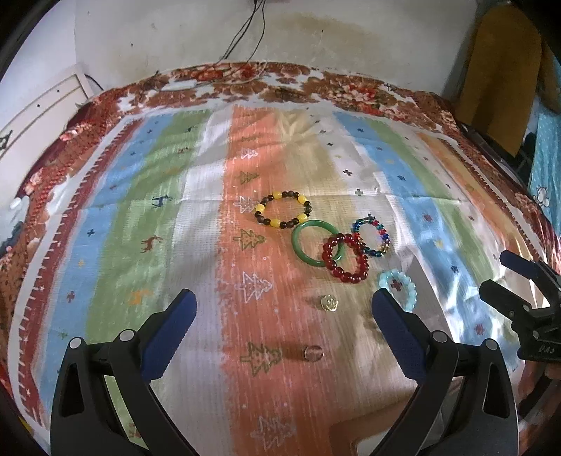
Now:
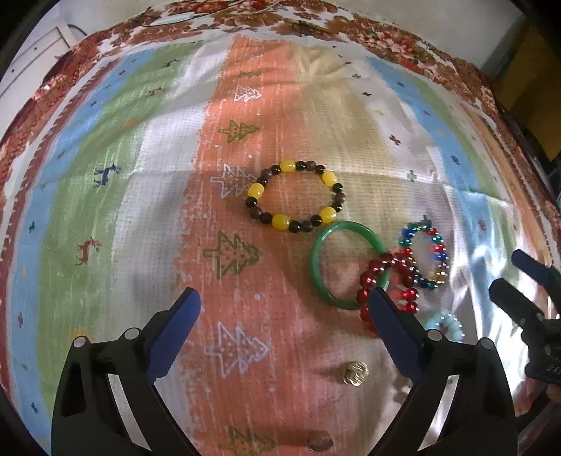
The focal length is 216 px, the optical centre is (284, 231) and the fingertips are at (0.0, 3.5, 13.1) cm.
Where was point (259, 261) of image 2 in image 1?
[265, 242]
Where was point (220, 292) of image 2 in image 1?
[244, 256]
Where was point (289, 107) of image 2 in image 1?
[276, 160]
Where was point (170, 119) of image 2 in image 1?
[202, 169]
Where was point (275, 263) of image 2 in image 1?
[273, 242]
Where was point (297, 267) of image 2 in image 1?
[286, 244]
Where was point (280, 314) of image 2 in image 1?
[278, 267]
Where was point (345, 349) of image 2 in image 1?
[320, 287]
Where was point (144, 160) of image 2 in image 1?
[188, 193]
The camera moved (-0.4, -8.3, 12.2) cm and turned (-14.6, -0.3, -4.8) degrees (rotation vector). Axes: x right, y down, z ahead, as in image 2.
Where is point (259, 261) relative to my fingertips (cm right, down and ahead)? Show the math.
Match in image 1: (265, 242)
Lens distortion: small
Corrected for the turn = (265, 242) rotated by (14.6, 0.3, 4.8) degrees = (267, 185)
Shift in y = 185 − 261 = -76 px
Pixels from centre = 185 − 231 = -46 px
Depth = (focal length × move down − pixels from centre × move ahead) ÷ shift = (216 × (-8.3) − (-46) × 12.2) ÷ (-76) = (-1792.8 − (-561.2)) ÷ (-76) = -1231.6 ÷ (-76) = 16.2 cm
Right of the camera = (x − centre x) × depth ÷ focal length = (259 − 284) × 16.2 ÷ 216 = -1.9 cm
Down from the camera = (y − centre y) × depth ÷ focal length = (261 − 231) × 16.2 ÷ 216 = 2.2 cm
Offset = (right, down, depth) − fingertips = (-1.9, 2.2, 16.2) − (0.0, 3.5, 13.1) = (-1.9, -1.3, 3.1) cm
Between the fingers? no
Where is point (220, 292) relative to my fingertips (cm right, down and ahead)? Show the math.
Match in image 1: (244, 256)
Lens distortion: small
Corrected for the turn = (244, 256) rotated by (14.6, 0.3, 4.8) degrees = (245, 197)
Shift in y = 197 − 292 = -95 px
Pixels from centre = 197 − 231 = -34 px
Depth = (focal length × move down − pixels from centre × move ahead) ÷ shift = (216 × (-8.3) − (-34) × 12.2) ÷ (-95) = (-1792.8 − (-414.8)) ÷ (-95) = -1378 ÷ (-95) = 14.5 cm
Right of the camera ≈ -4.6 cm
Down from the camera ≈ 4.3 cm
Offset = (right, down, depth) − fingertips = (-4.6, 4.3, 14.5) − (0.0, 3.5, 13.1) = (-4.6, 0.8, 1.4) cm
Between the fingers? maybe
